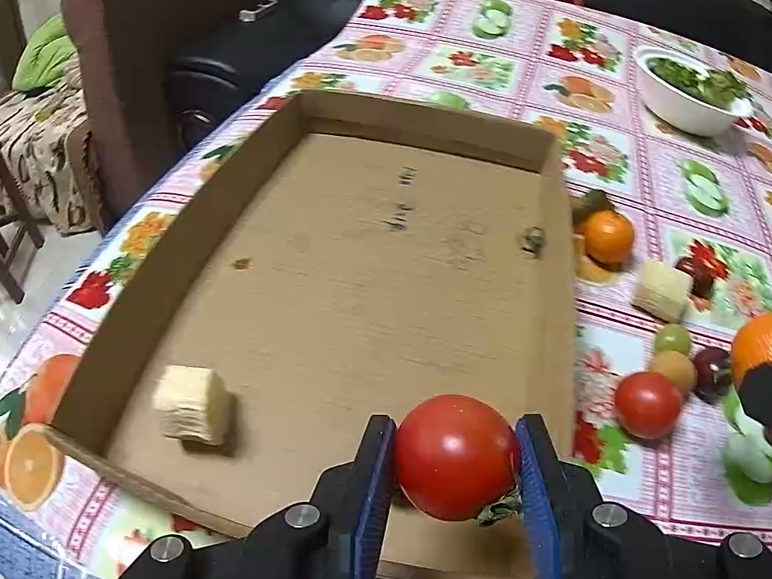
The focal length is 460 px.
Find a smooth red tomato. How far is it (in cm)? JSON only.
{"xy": [454, 447], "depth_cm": 10.5}
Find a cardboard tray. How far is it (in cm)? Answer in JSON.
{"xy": [350, 269], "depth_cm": 25.0}
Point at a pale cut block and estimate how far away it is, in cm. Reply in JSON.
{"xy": [188, 397], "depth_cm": 16.0}
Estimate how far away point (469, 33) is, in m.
0.50
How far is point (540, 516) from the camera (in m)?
0.09
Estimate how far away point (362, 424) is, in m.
0.19
